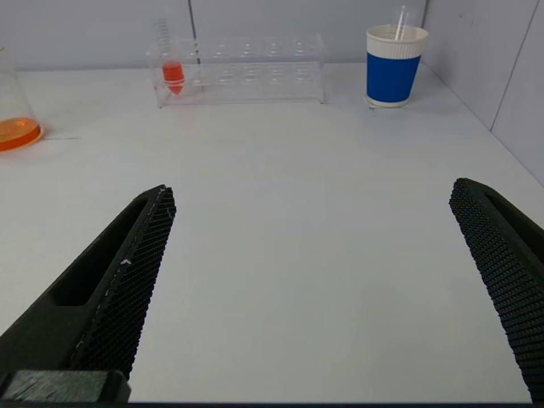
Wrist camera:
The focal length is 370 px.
Compute the depth of the blue paper cup at <393, 54> in camera coordinates. Reply in plain English.
The depth is 17.8 inches.
The blue paper cup at <393, 54> width? Reply in plain English.
Around 2.5 inches across.
